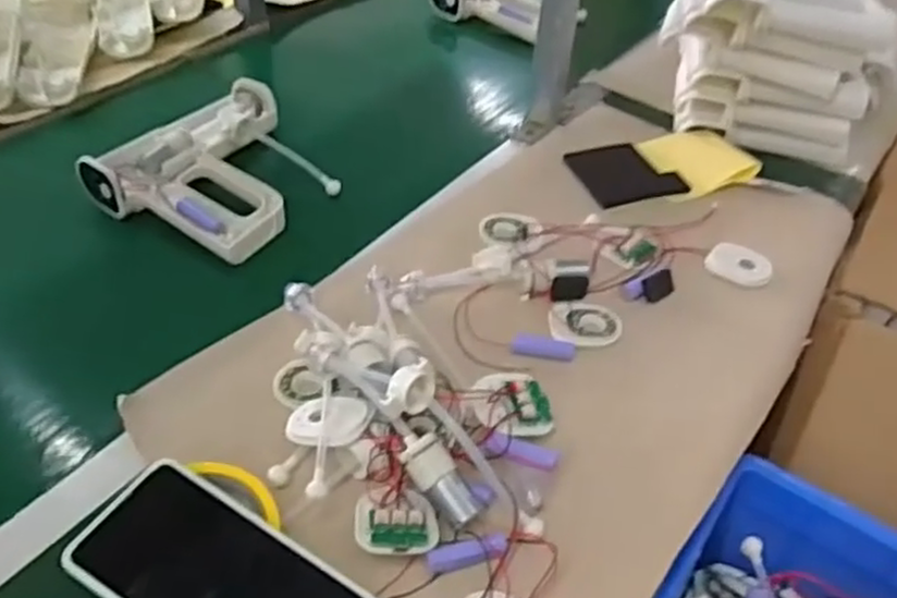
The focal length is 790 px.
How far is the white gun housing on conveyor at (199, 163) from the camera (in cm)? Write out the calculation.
Endpoints: (104, 212), (271, 90)
Physical span: about 20.2 cm
Span in the image = sqrt((271 - 104)^2 + (212 - 90)^2) = 207 px
Distance from the camera = focal length * physical span / span in the image = 790 * 20.2 / 207 = 77.1 cm
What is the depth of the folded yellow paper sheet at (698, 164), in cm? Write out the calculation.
Endpoints: (635, 145), (760, 168)
Physical span: about 13.5 cm
Span in the image = sqrt((760 - 635)^2 + (168 - 145)^2) = 127 px
Distance from the camera = focal length * physical span / span in the image = 790 * 13.5 / 127 = 84.0 cm
